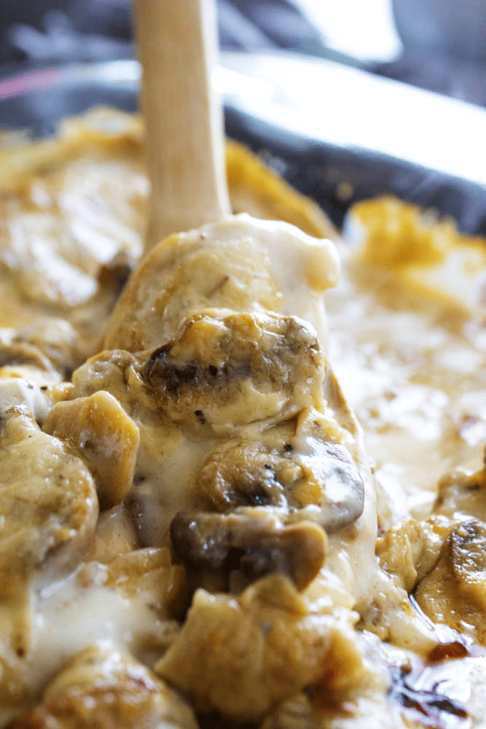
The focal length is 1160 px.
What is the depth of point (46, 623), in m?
0.18
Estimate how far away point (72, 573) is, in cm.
18.7
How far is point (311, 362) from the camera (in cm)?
20.8
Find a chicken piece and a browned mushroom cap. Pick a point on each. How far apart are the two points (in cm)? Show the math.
Chicken piece: pixel (222, 280), depth ≈ 22.5 cm
Browned mushroom cap: pixel (237, 369), depth ≈ 20.5 cm
Difference across the image ≈ 1.7 cm
Depth difference = 22.5 − 20.5 = 2.0 cm
Straight-line distance = √(difference across the image² + depth difference²) = √(1.7² + 2.0²) = 2.6 cm
